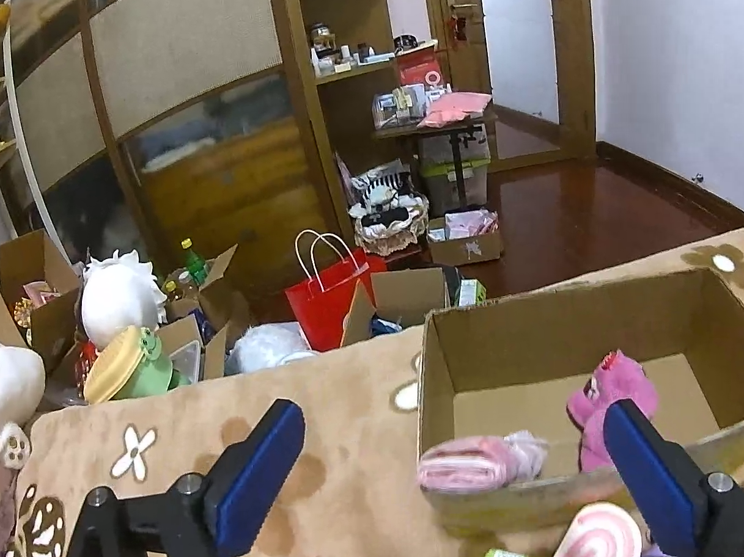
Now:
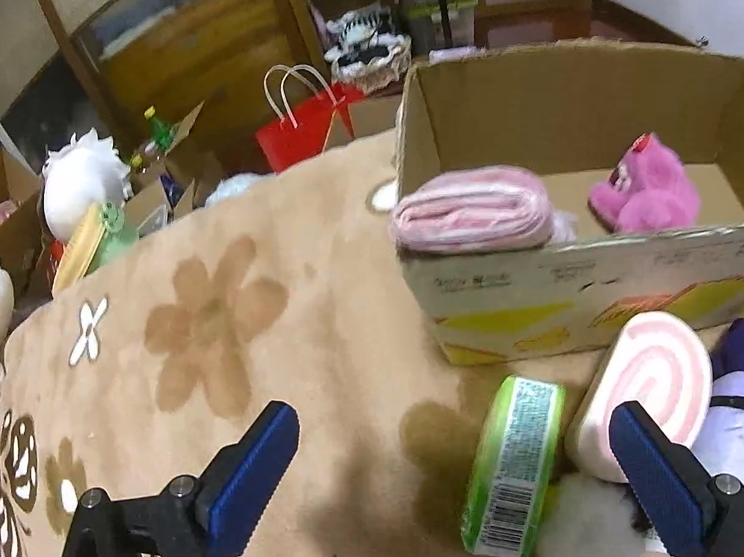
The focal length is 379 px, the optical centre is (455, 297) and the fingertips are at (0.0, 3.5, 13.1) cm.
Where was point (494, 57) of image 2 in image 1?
[493, 304]
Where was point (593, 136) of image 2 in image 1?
[576, 348]
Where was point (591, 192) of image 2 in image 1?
[569, 399]
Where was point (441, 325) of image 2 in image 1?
[445, 515]
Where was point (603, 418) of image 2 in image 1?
out of view
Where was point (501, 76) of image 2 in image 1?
[499, 317]
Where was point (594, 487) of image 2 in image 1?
out of view
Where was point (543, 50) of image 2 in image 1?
[533, 295]
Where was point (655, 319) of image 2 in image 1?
[599, 509]
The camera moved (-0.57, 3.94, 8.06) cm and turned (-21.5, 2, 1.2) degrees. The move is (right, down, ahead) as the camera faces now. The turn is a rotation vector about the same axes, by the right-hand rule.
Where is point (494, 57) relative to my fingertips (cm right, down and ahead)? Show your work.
Same point in image 1: (493, 304)
Lens distortion: too large to triangulate
Estimated depth ≈ 18.3 cm
Right of the camera ≈ 2.2 cm
Down from the camera ≈ -13.7 cm
From the fingertips = (right, down, depth) - fingertips = (2.2, -13.7, 18.3) - (0.0, 3.5, 13.1) = (2.2, -17.2, 5.2) cm
Between the fingers? no
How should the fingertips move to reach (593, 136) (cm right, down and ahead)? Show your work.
Same point in image 1: (576, 348)
Lens distortion: too large to triangulate
Estimated depth ≈ 23.4 cm
Right of the camera ≈ 9.6 cm
Down from the camera ≈ -11.2 cm
From the fingertips = (right, down, depth) - fingertips = (9.6, -11.2, 23.4) - (0.0, 3.5, 13.1) = (9.6, -14.7, 10.3) cm
Between the fingers? no
